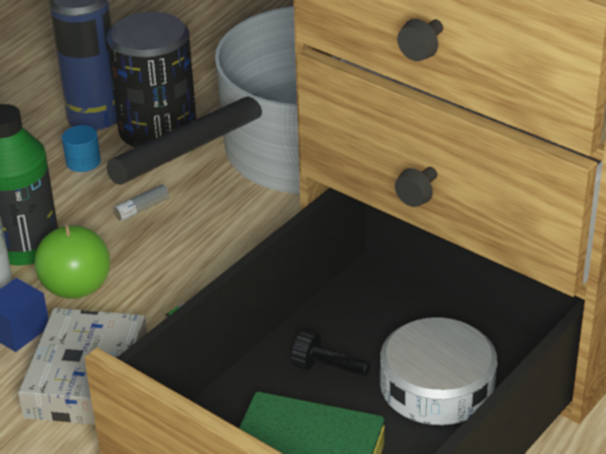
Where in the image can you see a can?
(437, 370)

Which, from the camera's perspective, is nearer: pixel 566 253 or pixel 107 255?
pixel 566 253

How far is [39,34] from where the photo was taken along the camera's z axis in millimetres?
1532

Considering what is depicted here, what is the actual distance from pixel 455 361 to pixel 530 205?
5.86 inches

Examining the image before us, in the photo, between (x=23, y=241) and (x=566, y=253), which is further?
(x=23, y=241)

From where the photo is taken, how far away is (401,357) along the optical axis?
42.36 inches

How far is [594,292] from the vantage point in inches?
39.47

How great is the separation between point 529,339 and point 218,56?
1.268ft

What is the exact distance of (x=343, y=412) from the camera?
1043 mm

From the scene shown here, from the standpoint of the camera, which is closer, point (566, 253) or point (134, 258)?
point (566, 253)

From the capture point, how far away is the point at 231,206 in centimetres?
129.6

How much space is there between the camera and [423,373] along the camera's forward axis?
3.486 ft

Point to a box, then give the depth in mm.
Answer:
(63, 362), 1105 mm

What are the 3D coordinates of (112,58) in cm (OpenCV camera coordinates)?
(-17.0, -15.1, 131.5)

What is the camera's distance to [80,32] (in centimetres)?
131.7

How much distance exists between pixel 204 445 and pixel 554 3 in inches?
13.85

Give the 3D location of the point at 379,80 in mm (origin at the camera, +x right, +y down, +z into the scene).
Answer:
(53, -101, 1021)

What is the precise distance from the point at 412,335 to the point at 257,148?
277 millimetres

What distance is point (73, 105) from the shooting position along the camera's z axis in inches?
53.98
